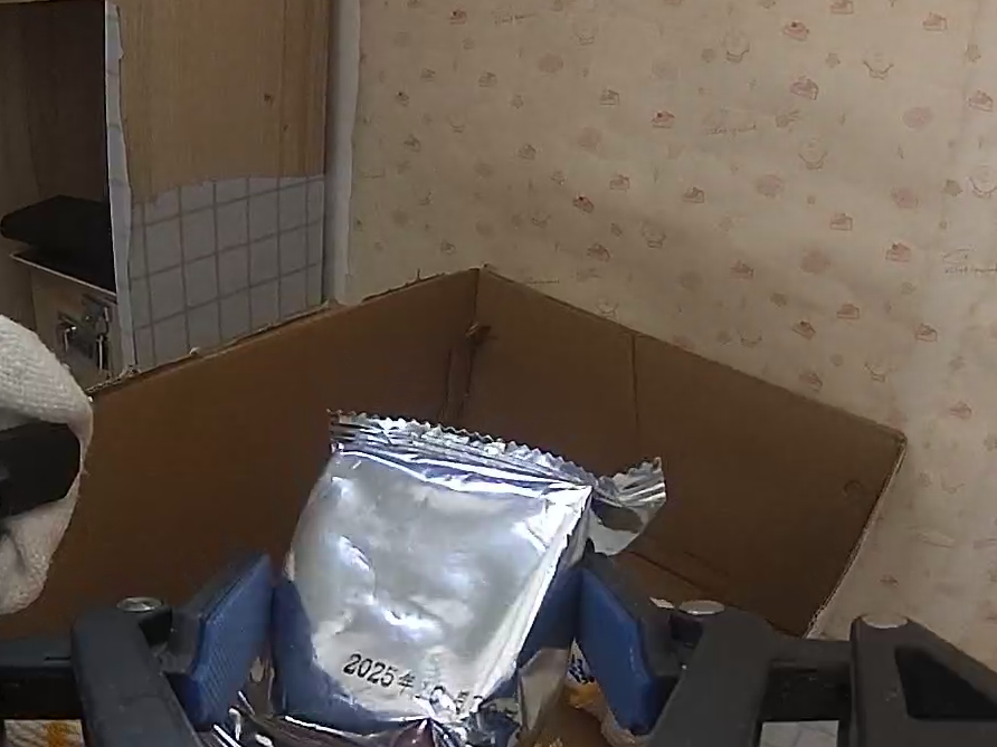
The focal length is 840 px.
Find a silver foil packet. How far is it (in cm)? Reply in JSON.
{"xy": [421, 625], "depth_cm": 12.4}
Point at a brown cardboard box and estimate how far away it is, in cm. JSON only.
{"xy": [210, 449], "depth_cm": 31.2}
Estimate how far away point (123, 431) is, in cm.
27.8
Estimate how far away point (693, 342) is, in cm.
35.1
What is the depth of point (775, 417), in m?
0.323
